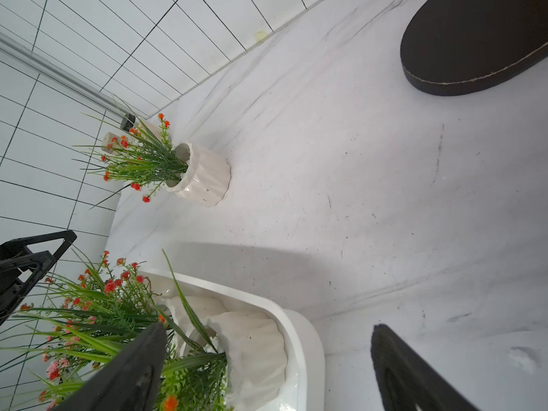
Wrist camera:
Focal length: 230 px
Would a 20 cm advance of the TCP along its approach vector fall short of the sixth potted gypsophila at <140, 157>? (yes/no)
yes
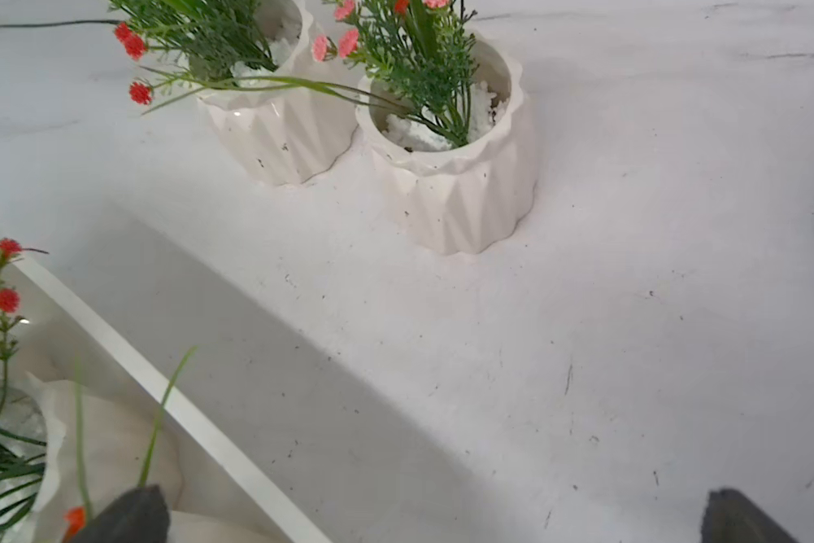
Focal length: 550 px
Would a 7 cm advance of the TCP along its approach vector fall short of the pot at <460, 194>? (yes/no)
yes
